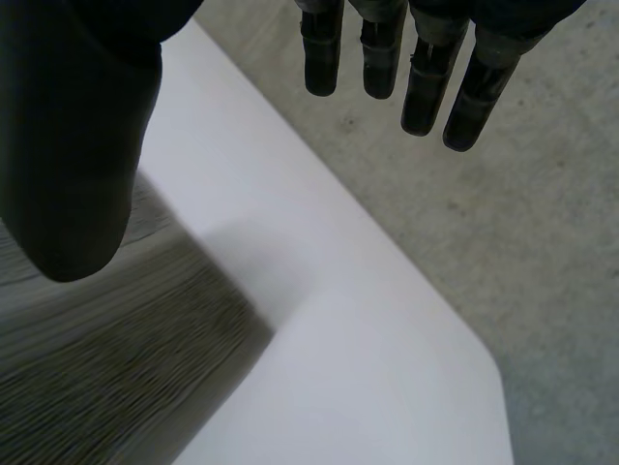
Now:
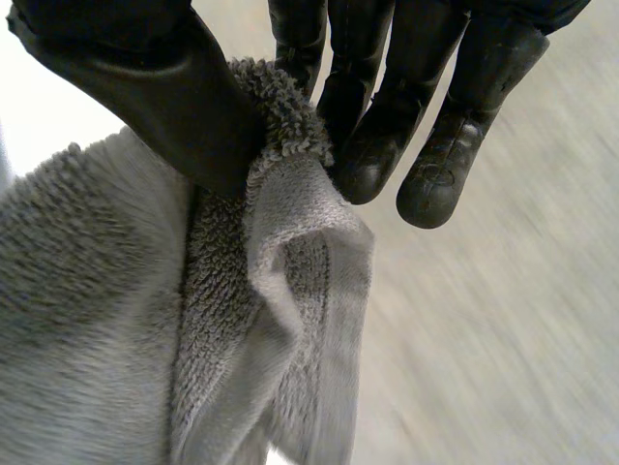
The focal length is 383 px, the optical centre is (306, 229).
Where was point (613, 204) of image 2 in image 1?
out of view
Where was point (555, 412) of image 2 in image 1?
[606, 135]
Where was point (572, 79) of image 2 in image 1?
out of view
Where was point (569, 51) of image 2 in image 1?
out of view
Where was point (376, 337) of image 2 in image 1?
[407, 138]
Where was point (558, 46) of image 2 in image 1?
out of view
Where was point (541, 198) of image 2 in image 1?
out of view
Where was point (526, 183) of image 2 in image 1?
out of view
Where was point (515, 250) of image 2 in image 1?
out of view
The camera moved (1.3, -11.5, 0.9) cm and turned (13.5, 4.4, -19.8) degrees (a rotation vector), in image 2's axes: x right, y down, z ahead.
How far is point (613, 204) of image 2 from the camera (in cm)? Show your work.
In image 1: out of view, so can't triangulate
Estimated depth ≈ 49.4 cm
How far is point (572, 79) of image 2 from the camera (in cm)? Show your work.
In image 1: out of view, so can't triangulate
Estimated depth ≈ 52.1 cm
